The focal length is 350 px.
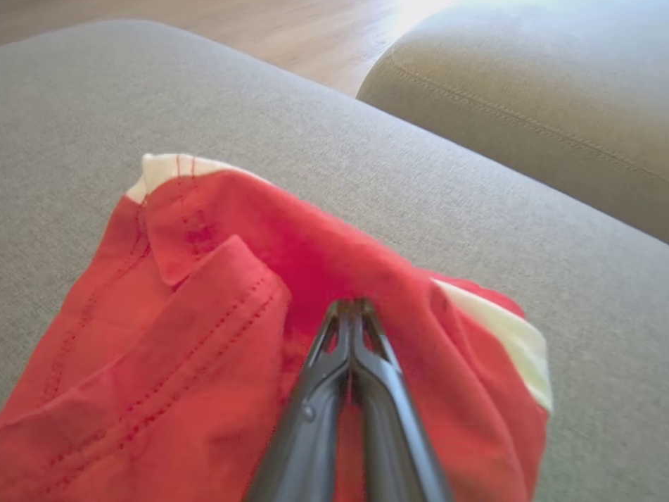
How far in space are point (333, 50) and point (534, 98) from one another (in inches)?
42.14

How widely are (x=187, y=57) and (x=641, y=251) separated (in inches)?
15.63

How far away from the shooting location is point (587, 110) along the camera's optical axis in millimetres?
389

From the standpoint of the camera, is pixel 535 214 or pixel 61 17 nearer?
pixel 535 214

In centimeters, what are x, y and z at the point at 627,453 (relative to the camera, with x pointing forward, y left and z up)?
(12.3, -11.6, -7.9)

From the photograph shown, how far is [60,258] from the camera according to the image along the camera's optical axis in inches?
6.85

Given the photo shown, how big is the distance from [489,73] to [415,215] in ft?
1.063

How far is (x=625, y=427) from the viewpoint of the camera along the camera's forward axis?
130mm

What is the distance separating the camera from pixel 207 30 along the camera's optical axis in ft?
4.309

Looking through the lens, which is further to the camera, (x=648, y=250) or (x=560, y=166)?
(x=560, y=166)

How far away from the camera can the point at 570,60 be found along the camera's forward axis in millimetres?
437

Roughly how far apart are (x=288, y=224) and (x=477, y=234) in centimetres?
12.0

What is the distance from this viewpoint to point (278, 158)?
0.768ft

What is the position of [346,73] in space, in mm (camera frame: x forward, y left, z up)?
(1199, -41, 589)

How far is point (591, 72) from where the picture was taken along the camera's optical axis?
0.420 m

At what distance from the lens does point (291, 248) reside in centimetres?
13.0

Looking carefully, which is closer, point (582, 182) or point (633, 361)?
point (633, 361)
